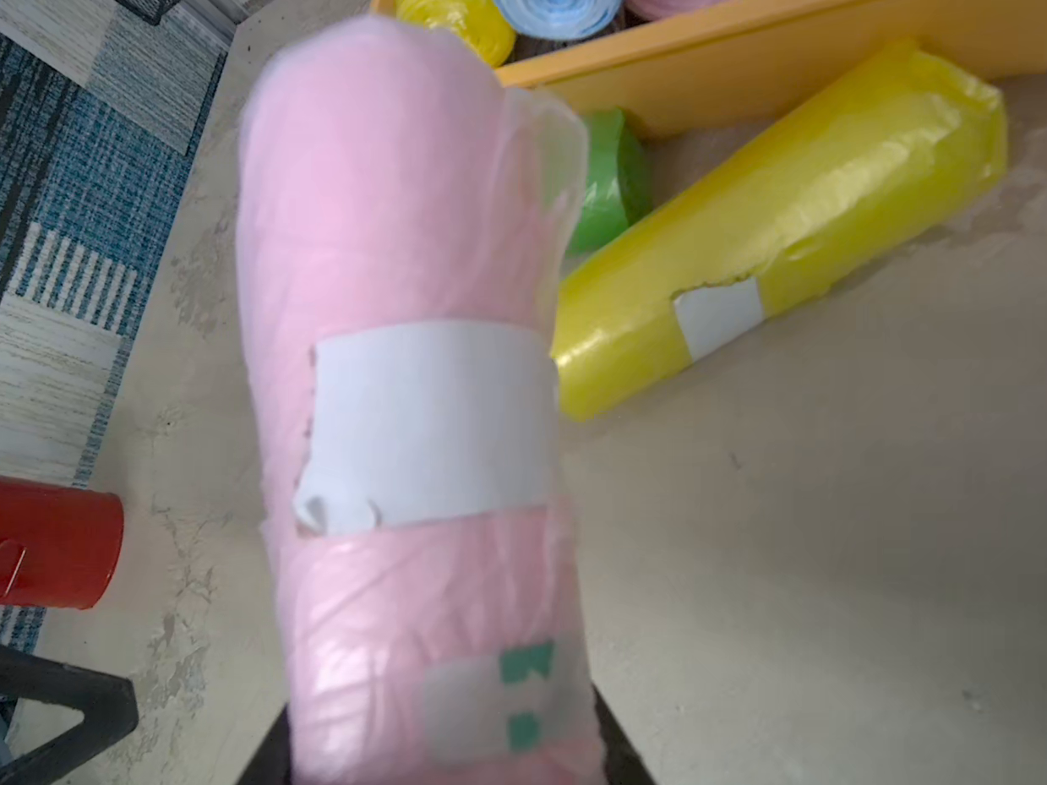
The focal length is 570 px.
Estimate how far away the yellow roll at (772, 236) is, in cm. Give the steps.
Real span ≈ 4.9 cm
Opposite edges: (723, 163), (813, 298)
Span in pixels = sqrt((813 - 723)^2 + (298 - 163)^2) = 162 px
Distance = focal length * real span / span in pixels = 570 * 4.9 / 162 = 17.2 cm
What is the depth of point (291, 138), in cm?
7.7
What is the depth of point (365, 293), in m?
0.074
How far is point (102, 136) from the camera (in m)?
0.600
